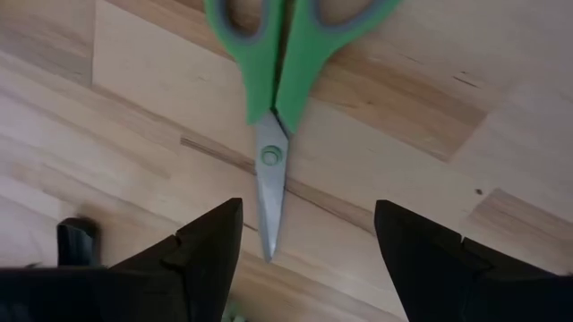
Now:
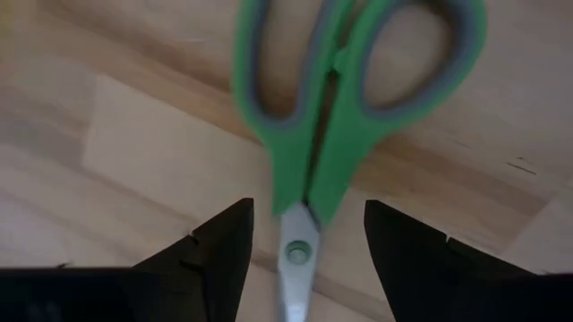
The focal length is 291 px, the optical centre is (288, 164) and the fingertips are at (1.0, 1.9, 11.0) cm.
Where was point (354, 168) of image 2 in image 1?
[312, 80]
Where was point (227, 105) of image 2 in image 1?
[204, 25]
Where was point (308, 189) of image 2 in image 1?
[275, 101]
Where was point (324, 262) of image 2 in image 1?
[295, 166]
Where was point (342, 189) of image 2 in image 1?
[304, 98]
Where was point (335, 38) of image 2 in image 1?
out of view
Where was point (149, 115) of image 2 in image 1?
[141, 36]
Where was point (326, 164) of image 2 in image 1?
[288, 77]
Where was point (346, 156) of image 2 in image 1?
[305, 69]
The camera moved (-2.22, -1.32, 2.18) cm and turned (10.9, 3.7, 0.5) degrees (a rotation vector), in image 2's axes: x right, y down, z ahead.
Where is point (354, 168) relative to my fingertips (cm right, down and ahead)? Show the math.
Same point in image 1: (312, 80)
Lens distortion: small
Without the rotation = (312, 80) rotated by (-10.9, -3.7, -0.5) degrees = (292, 138)
Parallax in x = 292 − 354 = -62 px
Pixels from centre = 292 − 288 = 4 px
Depth = (focal length × move right − pixels from centre × move ahead) ÷ parallax = (291 × (-2.22) − 4 × 2.18) ÷ (-62) = (-646.02 − 8.72) ÷ (-62) = -654.74 ÷ (-62) = 10.6 cm
Right of the camera = (x − centre x) × depth ÷ focal length = (354 − 288) × 10.6 ÷ 291 = 2.4 cm
Down from the camera = (y − centre y) × depth ÷ focal length = (168 − 164) × 10.6 ÷ 291 = 0.1 cm
Offset = (right, down, depth) − fingertips = (2.4, 0.1, 10.6) − (1.0, 1.9, 11.0) = (1.4, -1.8, -0.4) cm
Between the fingers? maybe
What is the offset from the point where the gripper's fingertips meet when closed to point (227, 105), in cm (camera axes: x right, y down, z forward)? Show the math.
Same point in image 1: (204, 25)
Lens distortion: small
Without the rotation = (204, 25) rotated by (-10.9, -3.7, -0.5) degrees = (189, 87)
Parallax in x = 189 − 227 = -38 px
Pixels from centre = 189 − 288 = -99 px
Depth = (focal length × move right − pixels from centre × move ahead) ÷ parallax = (291 × (-2.22) − (-99) × 2.18) ÷ (-38) = (-646.02 − (-215.82)) ÷ (-38) = -430.2 ÷ (-38) = 11.3 cm
Right of the camera = (x − centre x) × depth ÷ focal length = (227 − 288) × 11.3 ÷ 291 = -2.4 cm
Down from the camera = (y − centre y) × depth ÷ focal length = (105 − 164) × 11.3 ÷ 291 = -2.3 cm
Offset = (right, down, depth) − fingertips = (-2.4, -2.3, 11.3) − (1.0, 1.9, 11.0) = (-3.4, -4.2, 0.3) cm
Between the fingers? no
